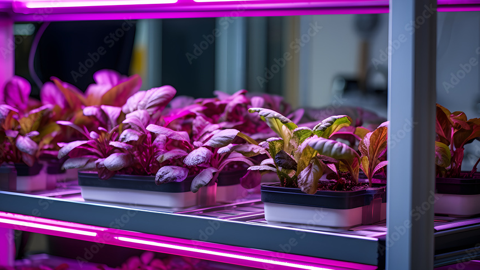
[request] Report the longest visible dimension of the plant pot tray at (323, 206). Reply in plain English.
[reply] I'd guess 0.19 meters.
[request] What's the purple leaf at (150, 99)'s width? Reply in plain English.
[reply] 0.04 meters
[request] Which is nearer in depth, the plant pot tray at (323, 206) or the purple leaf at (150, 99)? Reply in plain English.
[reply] Pretty sure it's the plant pot tray.
